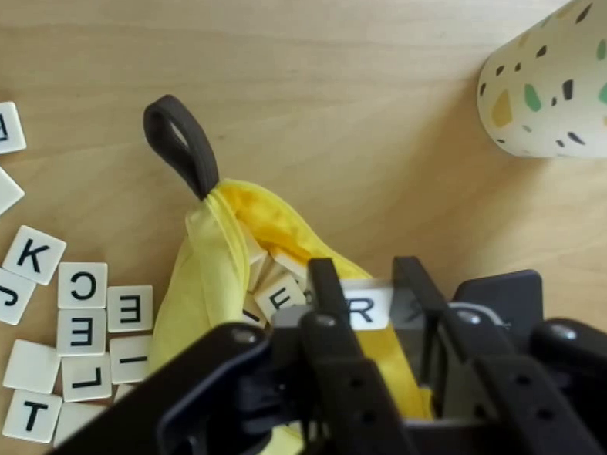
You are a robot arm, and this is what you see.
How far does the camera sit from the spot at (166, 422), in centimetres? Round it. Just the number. 9
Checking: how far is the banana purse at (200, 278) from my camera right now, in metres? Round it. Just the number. 0.20
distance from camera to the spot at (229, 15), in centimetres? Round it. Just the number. 25
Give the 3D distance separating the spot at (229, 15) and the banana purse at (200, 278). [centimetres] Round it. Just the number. 12
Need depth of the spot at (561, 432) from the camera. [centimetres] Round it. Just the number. 9
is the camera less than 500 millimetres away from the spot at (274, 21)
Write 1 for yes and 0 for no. 1
